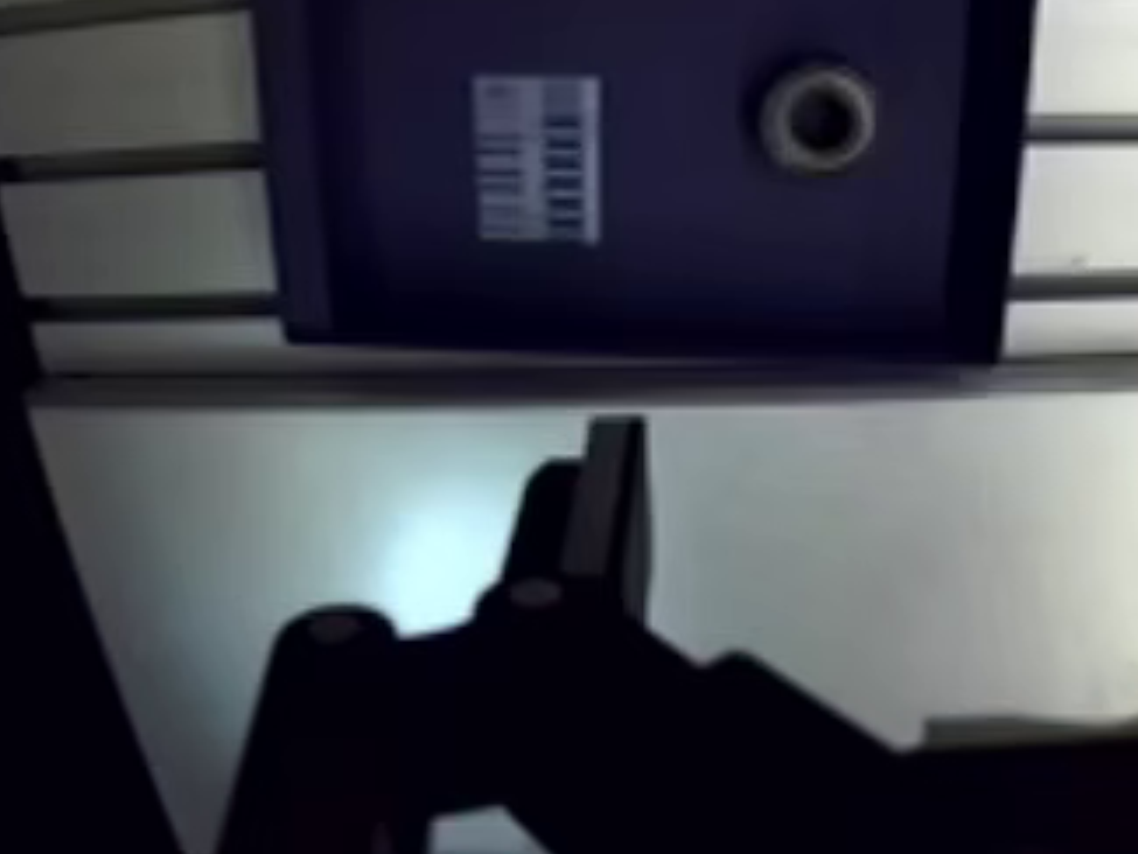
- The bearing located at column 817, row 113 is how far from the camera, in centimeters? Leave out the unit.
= 38
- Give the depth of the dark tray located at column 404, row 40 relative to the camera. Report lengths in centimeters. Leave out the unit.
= 37
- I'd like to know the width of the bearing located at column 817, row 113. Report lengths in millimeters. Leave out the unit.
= 33
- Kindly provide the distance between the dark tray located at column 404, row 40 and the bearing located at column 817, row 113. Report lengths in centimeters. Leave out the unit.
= 12
